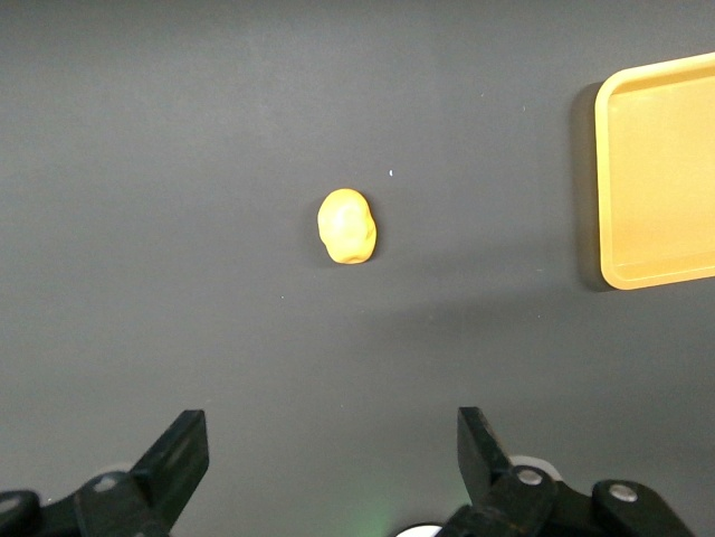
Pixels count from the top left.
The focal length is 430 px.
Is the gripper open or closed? Open
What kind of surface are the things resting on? They are resting on a flat, plain dark grey surface.
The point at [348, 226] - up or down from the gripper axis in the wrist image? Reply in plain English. Judging by the wrist camera, the tool tip reaches alignment with the point at [348, 226] by moving up.
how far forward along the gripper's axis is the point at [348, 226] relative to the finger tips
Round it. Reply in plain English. To be level with the point at [348, 226], the gripper must still advance 0.36 m.
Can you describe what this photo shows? A small, lumpy yellow object sits on a plain grey surface, with part of a yellow tray with rounded corners at the right edge. Two black gripper fingers reach in from the bottom, and bits of something white show near them.
